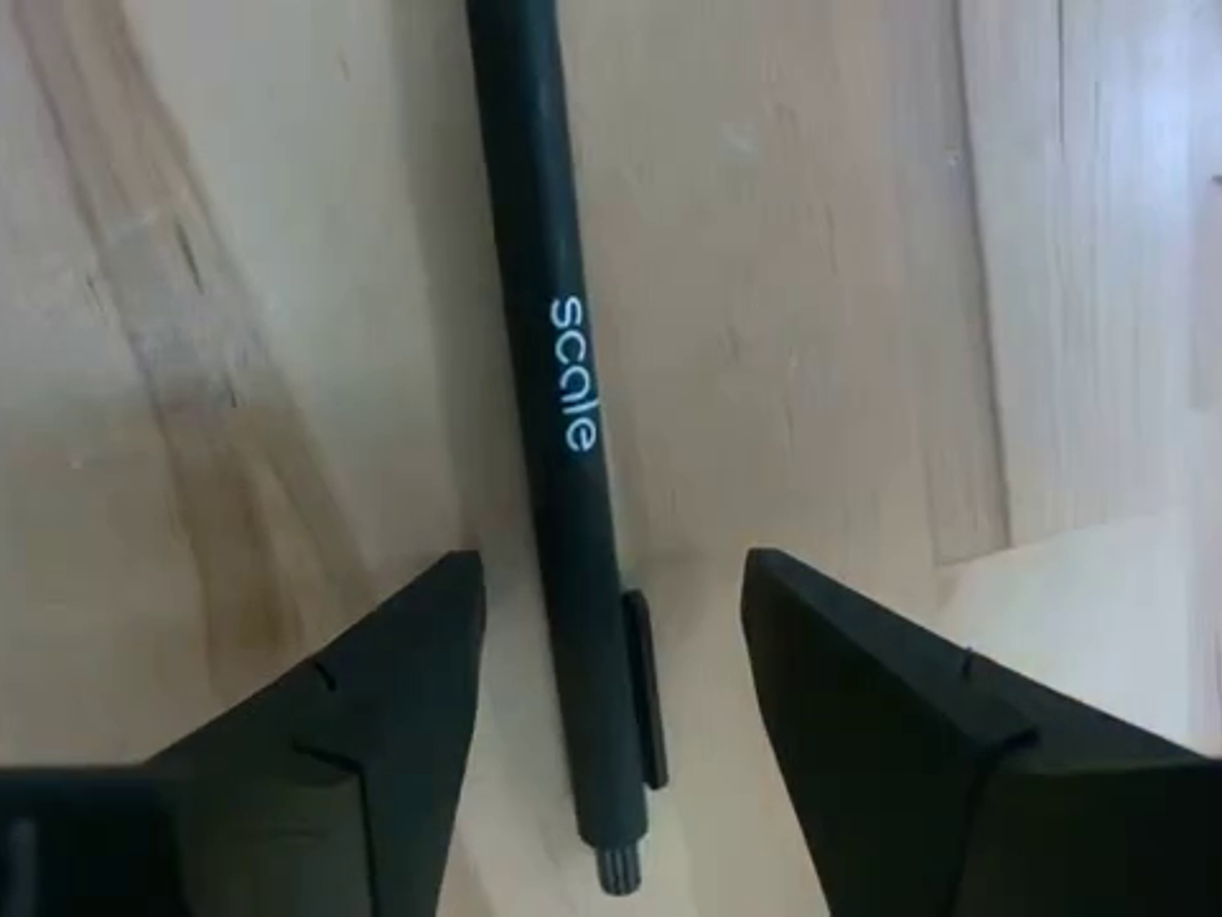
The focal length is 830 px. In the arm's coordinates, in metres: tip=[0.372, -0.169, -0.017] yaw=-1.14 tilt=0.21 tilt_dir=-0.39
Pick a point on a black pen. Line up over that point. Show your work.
Black pen: pixel (596, 615)
Where the gripper would land: (633, 601)
Gap right in the picture ~ -0.006 m
Gap up in the picture ~ 0.001 m
Picture right, in the arm's axes = (cos(yaw), sin(yaw)) = (cos(-1.14), sin(-1.14)) = (0.418, -0.909)
Picture up, in the arm's axes = (-sin(yaw), cos(yaw)) = (0.909, 0.418)
Move = gap right * picture right + gap up * picture up = -0.006 * (0.418, -0.909) + 0.001 * (0.909, 0.418) = (-0.002, 0.006) m
Goal = tip + move = (0.372, -0.169) + (-0.002, 0.006) = (0.370, -0.163) m
Length of the move = sqrt((-0.002)**2 + 0.006**2) = 0.006 m
Already lined up (within 0.02 m)? 0.006 < 0.02, so yes
